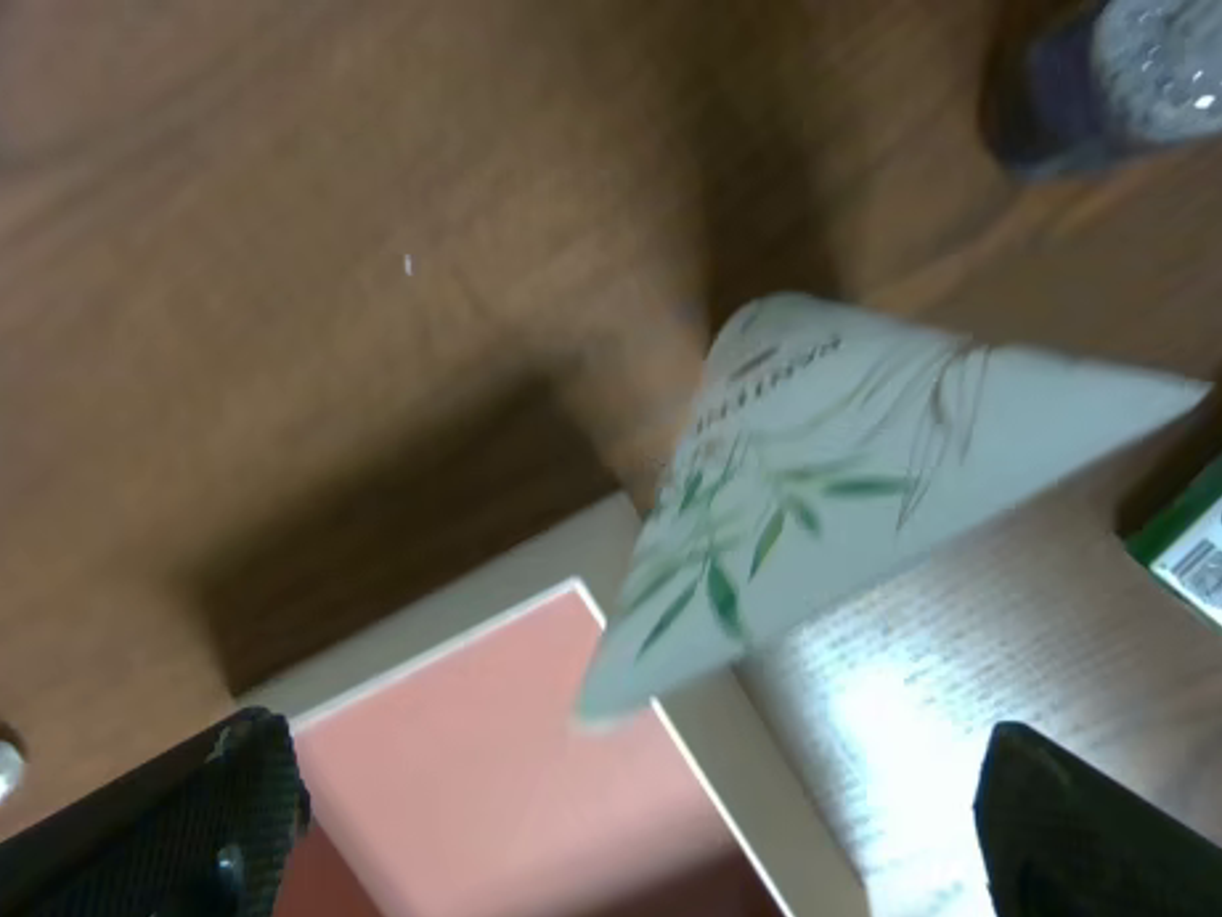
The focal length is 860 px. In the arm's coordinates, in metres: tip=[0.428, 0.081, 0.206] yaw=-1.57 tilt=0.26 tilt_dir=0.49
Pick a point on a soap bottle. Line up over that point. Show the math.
Soap bottle: at (1125, 78)
Going straight down, the gripper lands at: (634, 743)
Offset right in the image: about 0.090 m
Offset up in the image: about 0.100 m
Image right, in the arm's axes = (cos(yaw), sin(yaw)) = (cos(-1.57), sin(-1.57)) = (0.001, -1.000)
Image up, in the arm's axes = (-sin(yaw), cos(yaw)) = (1.000, 0.001)
Move = offset right * image right + offset up * image up = 0.090 * (0.001, -1.000) + 0.100 * (1.000, 0.001) = (0.100, -0.090) m
Goal = tip + move = (0.428, 0.081) + (0.100, -0.090) = (0.528, -0.009) m
Length of the move = sqrt(0.100^2 + (-0.090)^2) = 0.135 m
Already lined up (within 0.02 m)? 0.135 >= 0.02, so no
